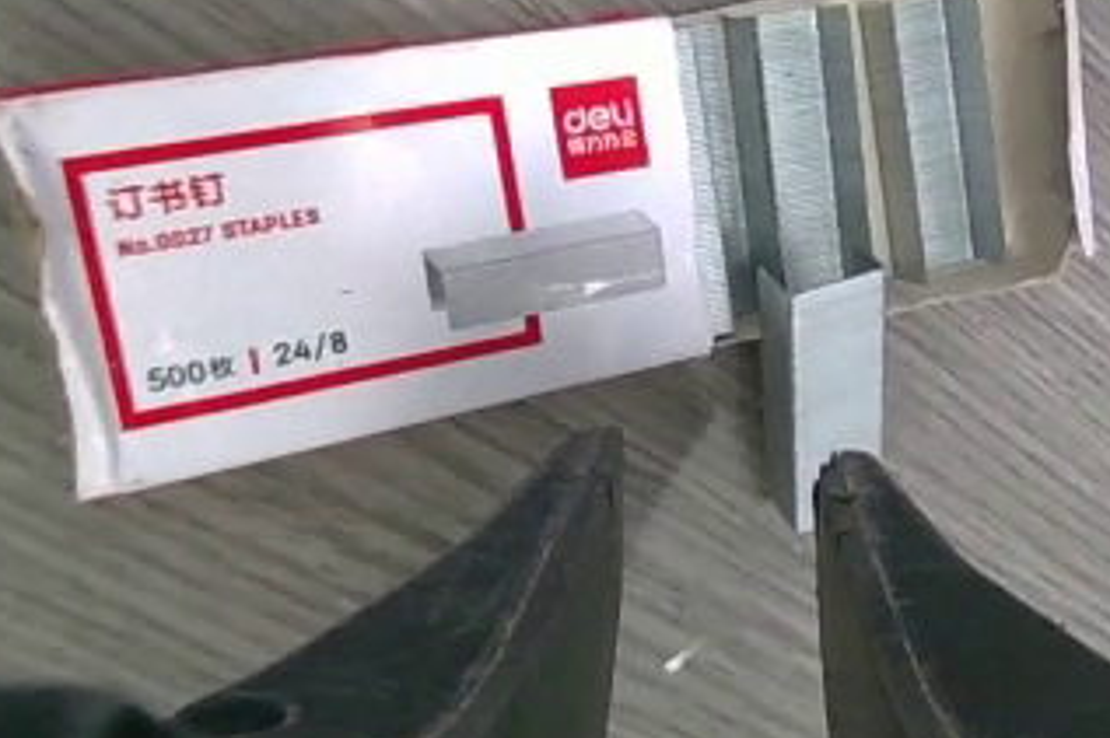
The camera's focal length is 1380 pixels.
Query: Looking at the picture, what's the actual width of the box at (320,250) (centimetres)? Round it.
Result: Around 4 centimetres, I'd say.
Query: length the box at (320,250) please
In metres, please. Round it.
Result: Roughly 0.12 metres.
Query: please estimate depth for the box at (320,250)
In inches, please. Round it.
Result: Approximately 5 inches.
